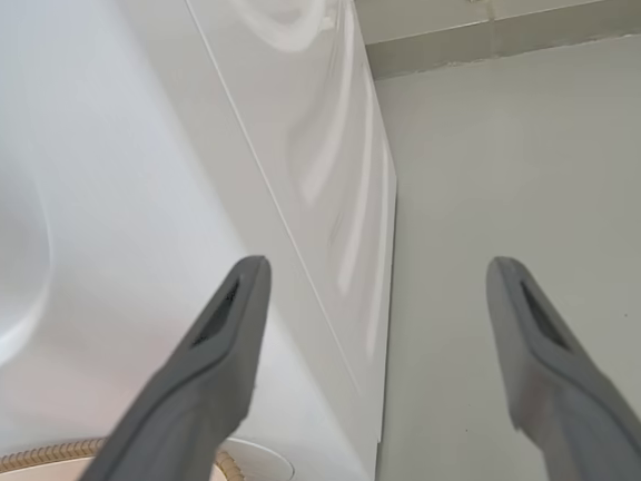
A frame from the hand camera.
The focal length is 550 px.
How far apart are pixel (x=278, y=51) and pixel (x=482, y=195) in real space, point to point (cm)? about 46.0 cm
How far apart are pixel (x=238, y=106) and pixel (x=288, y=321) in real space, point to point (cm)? about 12.6 cm
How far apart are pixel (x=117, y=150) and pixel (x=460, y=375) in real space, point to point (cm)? about 41.2 cm
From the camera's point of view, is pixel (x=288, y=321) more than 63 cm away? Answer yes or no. no
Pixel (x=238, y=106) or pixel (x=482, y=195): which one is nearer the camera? pixel (x=238, y=106)
